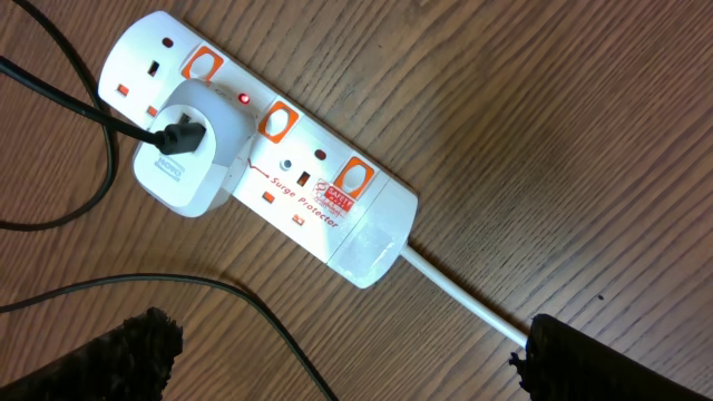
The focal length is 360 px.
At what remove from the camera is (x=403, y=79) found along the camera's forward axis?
0.22 meters

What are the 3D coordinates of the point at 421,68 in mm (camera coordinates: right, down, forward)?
(41, -77, 214)

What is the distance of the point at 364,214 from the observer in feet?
0.68

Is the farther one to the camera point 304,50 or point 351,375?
point 351,375

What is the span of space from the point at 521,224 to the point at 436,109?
0.09 metres

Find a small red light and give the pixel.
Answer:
[244,100]

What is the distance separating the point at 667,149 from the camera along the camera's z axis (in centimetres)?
20.4

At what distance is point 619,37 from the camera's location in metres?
0.20

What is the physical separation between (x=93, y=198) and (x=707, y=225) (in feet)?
1.30

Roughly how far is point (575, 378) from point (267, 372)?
24.3cm

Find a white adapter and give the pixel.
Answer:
[184, 162]

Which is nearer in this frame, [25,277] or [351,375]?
[351,375]

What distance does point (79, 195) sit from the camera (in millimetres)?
261

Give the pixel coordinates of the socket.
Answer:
(279, 166)

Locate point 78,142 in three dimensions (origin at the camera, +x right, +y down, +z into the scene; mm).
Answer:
(-194, -40, 253)

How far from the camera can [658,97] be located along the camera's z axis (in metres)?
0.20

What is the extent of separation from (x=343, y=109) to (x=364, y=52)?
36 millimetres

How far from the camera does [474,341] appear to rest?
0.24 meters

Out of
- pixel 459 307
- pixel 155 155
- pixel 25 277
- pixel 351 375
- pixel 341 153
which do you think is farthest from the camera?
pixel 25 277

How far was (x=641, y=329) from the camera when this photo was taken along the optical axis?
0.742 ft
